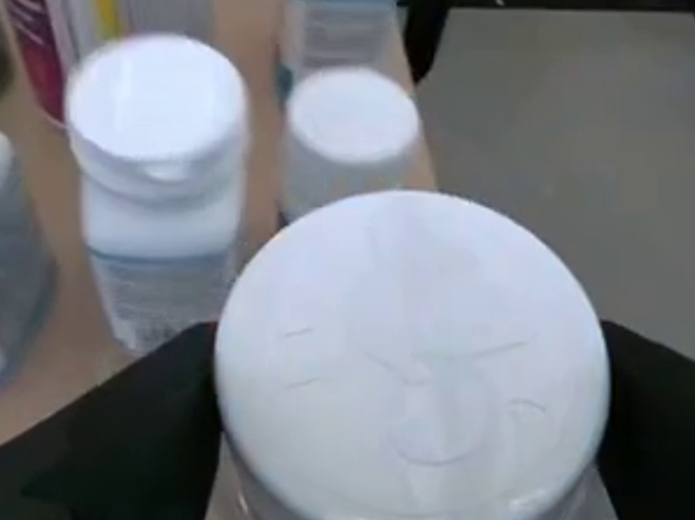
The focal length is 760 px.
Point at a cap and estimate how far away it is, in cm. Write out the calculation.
Location: (274, 495)
Endpoints: (222, 413), (607, 413)
Span in the image = 607 - 222 = 385 px
True span ≈ 4.4 cm
Distance = focal length · true span / span in the image = 760 · 4.4 / 385 = 8.7 cm
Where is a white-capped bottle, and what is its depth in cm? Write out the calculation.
Location: (409, 369)
Endpoints: (222, 413), (607, 413)
Span in the image = 607 - 222 = 385 px
True span ≈ 4.4 cm
Distance = focal length · true span / span in the image = 760 · 4.4 / 385 = 8.7 cm
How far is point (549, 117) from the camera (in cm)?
171.1
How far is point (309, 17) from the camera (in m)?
0.241
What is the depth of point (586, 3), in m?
1.974
